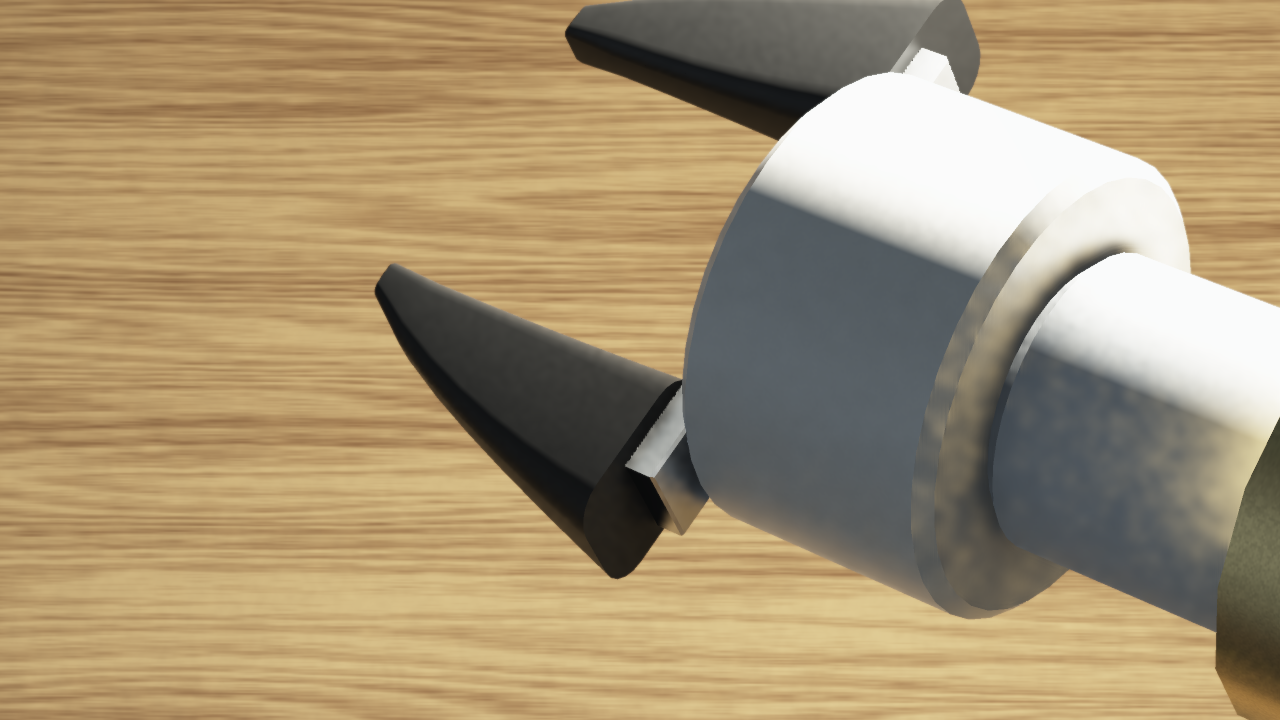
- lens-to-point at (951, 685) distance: 1.131 m.
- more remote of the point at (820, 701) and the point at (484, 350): The point at (820, 701).
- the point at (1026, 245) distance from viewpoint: 0.667 m.
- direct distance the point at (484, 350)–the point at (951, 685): 0.428 m.
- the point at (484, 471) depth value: 1.174 m.
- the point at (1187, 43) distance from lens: 1.259 m.
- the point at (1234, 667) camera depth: 0.649 m.
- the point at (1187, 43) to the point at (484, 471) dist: 0.251 m.
